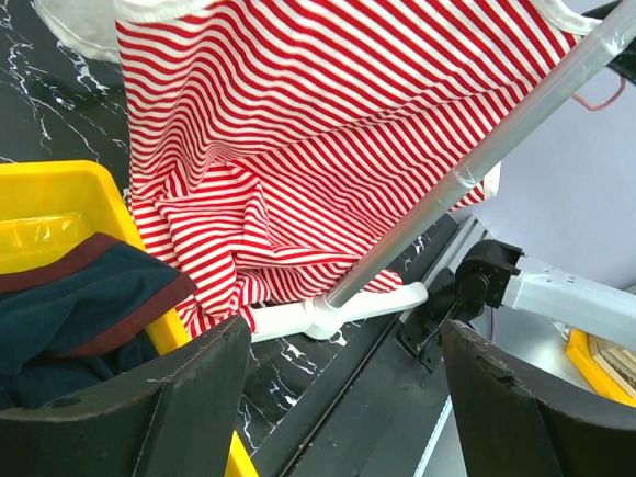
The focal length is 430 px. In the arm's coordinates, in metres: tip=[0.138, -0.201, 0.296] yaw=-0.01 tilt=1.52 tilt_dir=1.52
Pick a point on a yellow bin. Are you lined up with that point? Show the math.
Yellow bin: at (55, 203)
Where the gripper would land if it went straight down: (152, 468)
Gap right in the image ≈ -0.146 m
Gap up in the image ≈ 0.201 m
Image right, in the arm's axes = (cos(yaw), sin(yaw)) = (cos(-0.01), sin(-0.01)) = (1.000, -0.010)
Image up, in the arm's axes = (-sin(yaw), cos(yaw)) = (0.010, 1.000)
Move = gap right * image right + gap up * image up = -0.146 * (1.000, -0.010) + 0.201 * (0.010, 1.000) = (-0.144, 0.202) m
New position = tip + move = (0.138, -0.201) + (-0.144, 0.202) = (-0.006, 0.001) m
Distance to move = sqrt((-0.144)^2 + 0.202^2) = 0.248 m
Lined up (within 0.02 m)? 0.248 >= 0.02, so no
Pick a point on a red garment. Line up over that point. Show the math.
Red garment: at (359, 98)
Where the gripper would land if it went straight down: (152, 468)
Gap right in the image ≈ 0.031 m
Gap up in the image ≈ 0.213 m
Image right, in the arm's axes = (cos(yaw), sin(yaw)) = (cos(-0.01), sin(-0.01)) = (1.000, -0.010)
Image up, in the arm's axes = (-sin(yaw), cos(yaw)) = (0.010, 1.000)
Move = gap right * image right + gap up * image up = 0.031 * (1.000, -0.010) + 0.213 * (0.010, 1.000) = (0.033, 0.213) m
New position = tip + move = (0.138, -0.201) + (0.033, 0.213) = (0.171, 0.012) m
Distance to move = sqrt(0.033^2 + 0.213^2) = 0.216 m
Already lined up (within 0.02 m)? 0.216 >= 0.02, so no
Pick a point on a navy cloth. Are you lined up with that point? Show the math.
Navy cloth: at (77, 313)
Where the gripper would land if it went straight down: (152, 468)
Gap right in the image ≈ -0.088 m
Gap up in the image ≈ 0.062 m
Image right, in the arm's axes = (cos(yaw), sin(yaw)) = (cos(-0.01), sin(-0.01)) = (1.000, -0.010)
Image up, in the arm's axes = (-sin(yaw), cos(yaw)) = (0.010, 1.000)
Move = gap right * image right + gap up * image up = -0.088 * (1.000, -0.010) + 0.062 * (0.010, 1.000) = (-0.087, 0.063) m
New position = tip + move = (0.138, -0.201) + (-0.087, 0.063) = (0.051, -0.138) m
Distance to move = sqrt((-0.087)^2 + 0.063^2) = 0.107 m
Lined up (within 0.02 m)? 0.107 >= 0.02, so no
